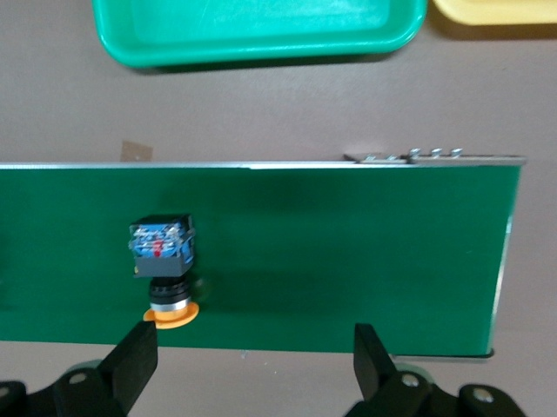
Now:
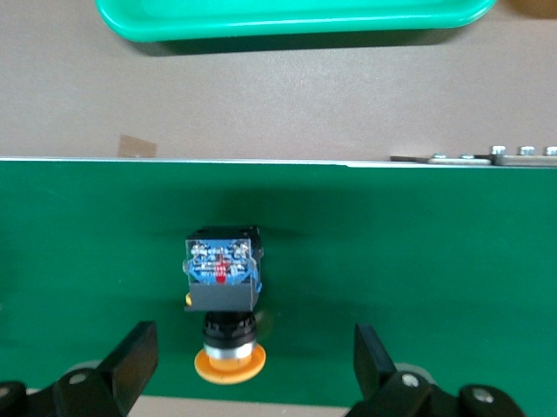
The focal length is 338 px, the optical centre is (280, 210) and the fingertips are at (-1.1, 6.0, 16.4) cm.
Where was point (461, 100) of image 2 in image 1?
[399, 107]
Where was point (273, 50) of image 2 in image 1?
[246, 69]
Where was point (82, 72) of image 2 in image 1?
[88, 90]
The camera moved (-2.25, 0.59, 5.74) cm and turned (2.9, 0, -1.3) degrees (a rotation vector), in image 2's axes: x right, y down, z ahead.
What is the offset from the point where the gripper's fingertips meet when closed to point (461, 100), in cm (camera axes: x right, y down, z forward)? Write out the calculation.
In image 1: (399, 107)
Lens distortion: small
With the camera's turn undone = (399, 107) rotated by (-2.9, 0, 1.3) degrees = (399, 128)
Shift in x = 399 − 461 = -62 px
Pixels from centre = 399 − 280 = 119 px
Depth = (focal length × move right − pixels from centre × move ahead) ÷ shift = (338 × (-2.25) − 119 × 5.74) ÷ (-62) = (-760.5 − 683.06) ÷ (-62) = -1443.56 ÷ (-62) = 23.3 cm
Right of the camera ≈ 12.7 cm
Down from the camera ≈ -7.6 cm
From the fingertips = (right, down, depth) − fingertips = (12.7, -7.6, 23.3) − (-1.1, 6.0, 16.4) = (13.8, -13.6, 6.9) cm
Between the fingers? no
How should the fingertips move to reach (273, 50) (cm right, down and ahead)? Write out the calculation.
In image 1: (246, 69)
Lens distortion: small
With the camera's turn undone = (246, 69) rotated by (-2.9, 0, 1.3) degrees = (250, 88)
Shift in y = 88 − 50 = 38 px
Pixels from centre = 88 − 210 = -122 px
Depth = (focal length × move down − pixels from centre × move ahead) ÷ shift = (338 × 0.59 − (-122) × 5.74) ÷ 38 = (199.42 − (-700.28)) ÷ 38 = 899.7 ÷ 38 = 23.7 cm
Right of the camera = (x − centre x) × depth ÷ focal length = (273 − 280) × 23.7 ÷ 338 = -0.5 cm
Down from the camera = (y − centre y) × depth ÷ focal length = (50 − 210) × 23.7 ÷ 338 = -11.2 cm
From the fingertips = (right, down, depth) − fingertips = (-0.5, -11.2, 23.7) − (-1.1, 6.0, 16.4) = (0.6, -17.2, 7.3) cm
Between the fingers? no
